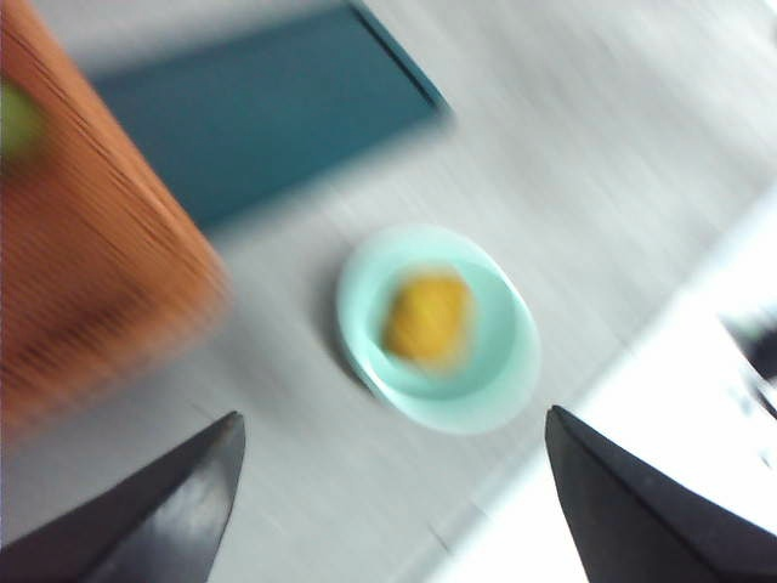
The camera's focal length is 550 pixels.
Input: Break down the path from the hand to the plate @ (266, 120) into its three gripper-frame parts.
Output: Should be 9.8 centimetres left, 4.7 centimetres up and 32.1 centimetres forward.
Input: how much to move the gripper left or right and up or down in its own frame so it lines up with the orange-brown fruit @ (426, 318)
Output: Aligning the claw with the orange-brown fruit @ (426, 318) in the end effector's frame takes 1.7 centimetres right and 6.2 centimetres down.
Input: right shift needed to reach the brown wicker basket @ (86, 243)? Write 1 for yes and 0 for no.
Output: 0
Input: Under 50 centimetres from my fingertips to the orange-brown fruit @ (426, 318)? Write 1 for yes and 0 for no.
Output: 1
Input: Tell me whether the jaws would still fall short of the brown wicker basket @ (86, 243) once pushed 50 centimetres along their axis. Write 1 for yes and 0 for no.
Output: 0
